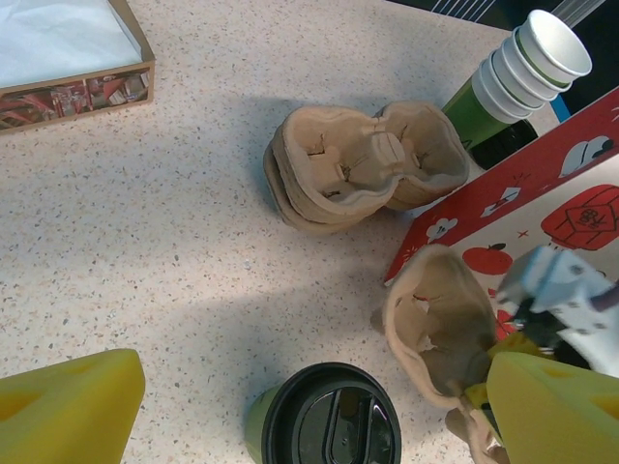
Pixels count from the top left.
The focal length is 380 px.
| the surface at (90, 14) distance from lens (mm) | 348 |
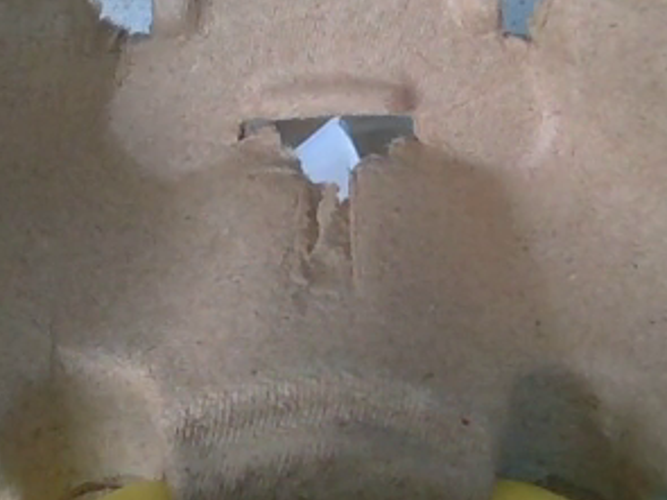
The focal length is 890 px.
| the surface at (234, 200) distance from lens (mm) | 103 |
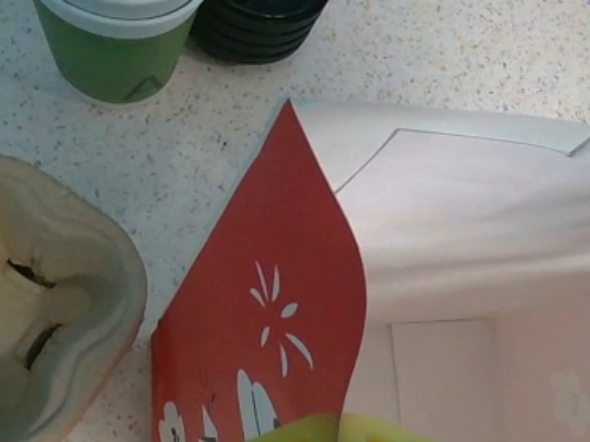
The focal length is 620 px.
| the surface at (15, 129) distance from lens (mm) | 339 |
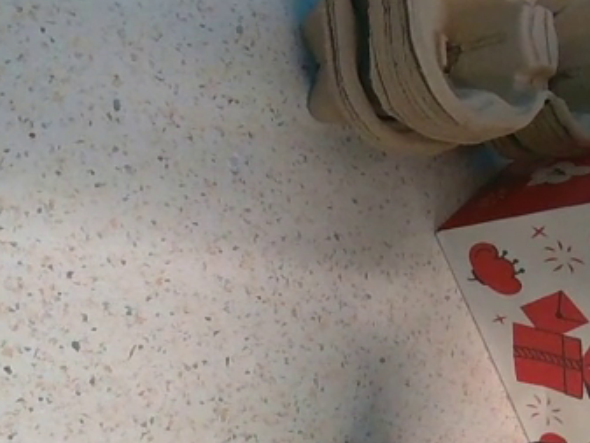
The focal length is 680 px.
| the surface at (58, 232) distance from lens (mm) | 273 |
